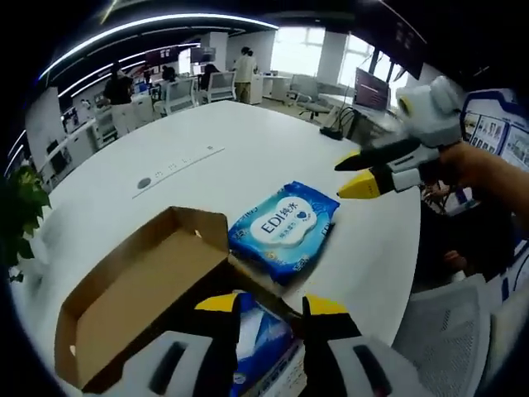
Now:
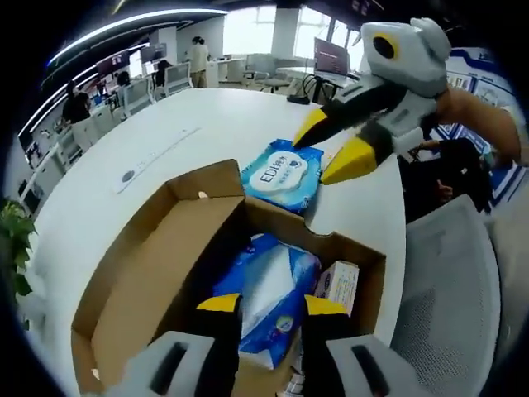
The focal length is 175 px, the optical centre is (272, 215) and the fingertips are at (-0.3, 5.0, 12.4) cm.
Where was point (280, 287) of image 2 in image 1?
[242, 348]
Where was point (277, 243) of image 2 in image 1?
[254, 306]
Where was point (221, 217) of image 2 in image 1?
[206, 267]
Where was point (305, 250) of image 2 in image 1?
[281, 318]
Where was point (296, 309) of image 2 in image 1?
[251, 371]
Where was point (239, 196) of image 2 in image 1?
[224, 252]
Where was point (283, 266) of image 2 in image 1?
[251, 330]
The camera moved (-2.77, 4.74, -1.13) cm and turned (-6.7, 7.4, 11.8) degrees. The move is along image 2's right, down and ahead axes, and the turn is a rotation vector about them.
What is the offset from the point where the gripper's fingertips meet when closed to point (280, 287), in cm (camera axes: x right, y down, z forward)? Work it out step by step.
In image 1: (242, 348)
Lens distortion: too large to triangulate
Depth by eye: about 14.5 cm
Right of the camera: about 0.7 cm
Down from the camera: about 6.3 cm
Offset = (right, down, depth) - fingertips = (0.7, 6.3, 14.5) - (-0.3, 5.0, 12.4) = (1.0, 1.3, 2.1) cm
If I closed now, would that point be between the fingertips? no
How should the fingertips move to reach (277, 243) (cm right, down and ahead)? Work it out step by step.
In image 1: (254, 306)
Lens distortion: too large to triangulate
Depth by eye: about 17.8 cm
Right of the camera = (x - centre x) * depth / focal length = (277 - 272) * 17.8 / 175 = 0.5 cm
Down from the camera = (y - centre y) * depth / focal length = (243 - 215) * 17.8 / 175 = 2.8 cm
Offset = (right, down, depth) - fingertips = (0.5, 2.8, 17.8) - (-0.3, 5.0, 12.4) = (0.8, -2.2, 5.4) cm
If I closed now, would that point be between the fingertips? no
